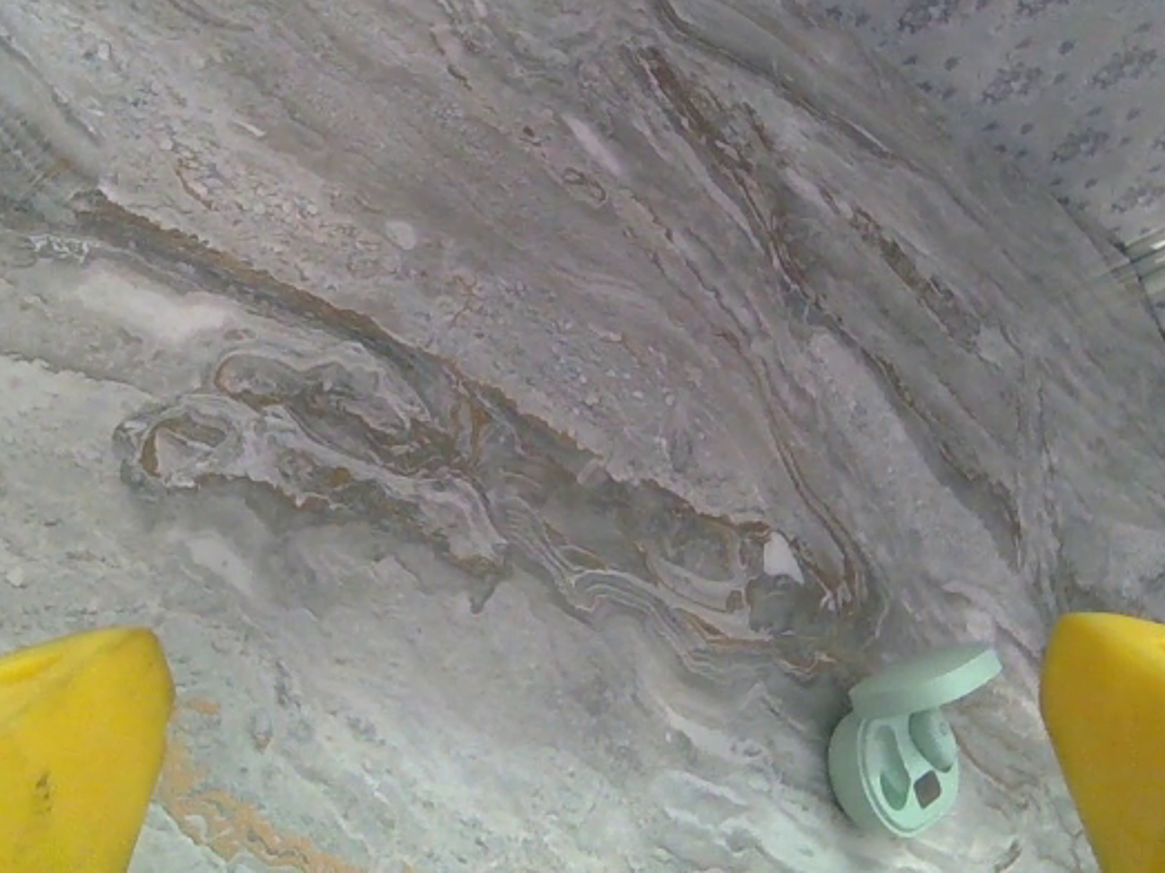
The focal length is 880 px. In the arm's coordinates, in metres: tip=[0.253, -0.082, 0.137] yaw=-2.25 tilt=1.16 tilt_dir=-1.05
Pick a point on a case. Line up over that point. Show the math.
Case: pixel (905, 742)
Spot straight below the gripper: (203, 778)
Error right in the image ≈ 0.224 m
Error up in the image ≈ 0.025 m
Image right, in the arm's axes = (cos(yaw), sin(yaw)) = (cos(-2.25), sin(-2.25)) = (-0.628, -0.778)
Image up, in the arm's axes = (-sin(yaw), cos(yaw)) = (0.778, -0.628)
Move = error right × image right + error up × image up = 0.224 × (-0.628, -0.778) + 0.025 × (0.778, -0.628) = (-0.121, -0.190) m
Goal = tip + move = (0.253, -0.082) + (-0.121, -0.190) = (0.132, -0.272) m
Length of the move = √((-0.121)² + (-0.190)²) = 0.225 m
Lined up already (within 0.02 m)? 0.225 ≥ 0.02, so no
